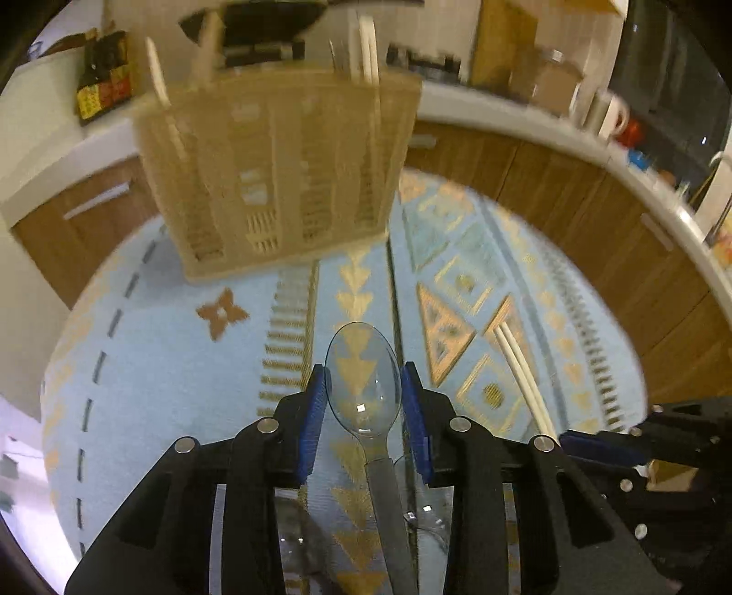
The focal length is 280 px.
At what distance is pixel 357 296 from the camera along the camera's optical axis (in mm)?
213

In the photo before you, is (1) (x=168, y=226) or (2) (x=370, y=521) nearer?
(2) (x=370, y=521)

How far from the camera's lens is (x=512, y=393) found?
17.9 cm

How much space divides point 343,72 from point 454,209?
225mm

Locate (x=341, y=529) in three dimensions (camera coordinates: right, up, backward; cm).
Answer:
(-1.3, -12.4, -11.8)

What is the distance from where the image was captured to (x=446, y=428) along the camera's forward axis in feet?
0.26

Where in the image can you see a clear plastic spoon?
(363, 380)

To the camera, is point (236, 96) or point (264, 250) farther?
point (264, 250)

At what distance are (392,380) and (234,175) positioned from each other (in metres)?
0.14

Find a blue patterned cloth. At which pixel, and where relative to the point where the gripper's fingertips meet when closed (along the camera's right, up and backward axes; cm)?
[174, 366], offset (-13.2, -0.9, -2.7)

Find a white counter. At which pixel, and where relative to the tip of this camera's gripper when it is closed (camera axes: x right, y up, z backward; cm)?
(571, 151), offset (51.6, 41.4, -35.3)

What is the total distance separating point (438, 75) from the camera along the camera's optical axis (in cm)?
48.1

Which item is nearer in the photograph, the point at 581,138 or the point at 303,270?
the point at 303,270

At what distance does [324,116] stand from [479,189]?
50.6cm

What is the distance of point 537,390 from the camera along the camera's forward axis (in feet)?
0.60

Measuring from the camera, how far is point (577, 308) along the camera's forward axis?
0.795 ft

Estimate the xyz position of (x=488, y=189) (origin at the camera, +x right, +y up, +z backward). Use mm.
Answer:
(273, 253, -547)

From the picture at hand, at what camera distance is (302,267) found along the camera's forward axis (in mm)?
223

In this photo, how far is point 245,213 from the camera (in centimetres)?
16.9

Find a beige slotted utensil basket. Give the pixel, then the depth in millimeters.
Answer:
(279,169), 153 millimeters

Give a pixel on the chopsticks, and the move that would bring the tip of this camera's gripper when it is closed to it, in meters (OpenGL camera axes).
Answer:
[522,361], offset (0.125, -0.012, -0.066)

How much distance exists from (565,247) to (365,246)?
950 mm
